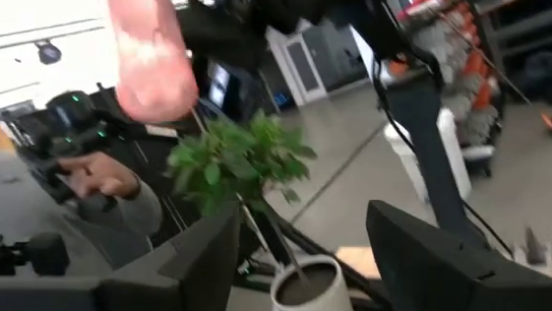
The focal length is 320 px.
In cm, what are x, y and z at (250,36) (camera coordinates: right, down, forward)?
(-1.5, -6.7, 17.9)

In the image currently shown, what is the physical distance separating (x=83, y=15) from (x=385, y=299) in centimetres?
320.2

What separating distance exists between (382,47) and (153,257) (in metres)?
0.426

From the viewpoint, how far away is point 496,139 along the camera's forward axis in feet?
8.788

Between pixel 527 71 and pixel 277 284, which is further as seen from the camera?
pixel 527 71

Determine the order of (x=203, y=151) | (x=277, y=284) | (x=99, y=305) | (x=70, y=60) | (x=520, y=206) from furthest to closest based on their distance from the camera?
(x=70, y=60) > (x=520, y=206) > (x=277, y=284) > (x=203, y=151) > (x=99, y=305)

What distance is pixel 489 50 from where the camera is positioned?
11.124 ft

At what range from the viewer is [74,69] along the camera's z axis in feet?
8.997

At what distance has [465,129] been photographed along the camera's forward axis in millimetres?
2562

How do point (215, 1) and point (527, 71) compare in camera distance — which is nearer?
point (215, 1)

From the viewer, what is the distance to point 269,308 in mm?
756

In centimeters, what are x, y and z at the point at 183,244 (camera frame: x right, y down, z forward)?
(-2.1, 2.0, 7.1)

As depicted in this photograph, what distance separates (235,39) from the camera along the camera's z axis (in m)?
0.168

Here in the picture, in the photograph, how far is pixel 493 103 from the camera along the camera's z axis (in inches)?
113.13

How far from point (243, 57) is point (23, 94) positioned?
10.228 feet

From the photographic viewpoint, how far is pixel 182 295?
5.7cm

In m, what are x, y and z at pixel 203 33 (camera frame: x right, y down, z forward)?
(-0.035, -0.058, 0.152)

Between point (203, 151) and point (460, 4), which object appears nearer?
point (203, 151)

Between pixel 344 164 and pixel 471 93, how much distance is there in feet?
5.009

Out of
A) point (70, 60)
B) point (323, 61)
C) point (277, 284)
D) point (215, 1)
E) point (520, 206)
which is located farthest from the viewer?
point (323, 61)

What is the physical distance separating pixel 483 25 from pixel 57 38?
4165mm

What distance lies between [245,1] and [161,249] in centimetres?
16.4

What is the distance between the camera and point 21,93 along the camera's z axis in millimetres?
2504
